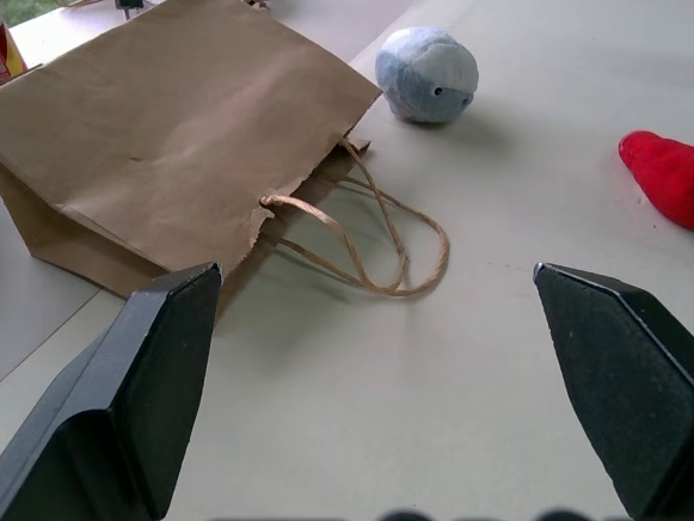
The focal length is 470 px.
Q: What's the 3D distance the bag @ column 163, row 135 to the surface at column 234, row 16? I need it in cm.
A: 11.8 centimetres.
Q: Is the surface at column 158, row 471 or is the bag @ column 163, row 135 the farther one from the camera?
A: The bag @ column 163, row 135.
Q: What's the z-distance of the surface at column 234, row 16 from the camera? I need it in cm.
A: 32.4 centimetres.
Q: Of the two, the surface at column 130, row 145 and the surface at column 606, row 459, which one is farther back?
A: The surface at column 130, row 145.
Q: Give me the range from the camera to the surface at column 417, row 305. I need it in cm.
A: 26.9 centimetres.
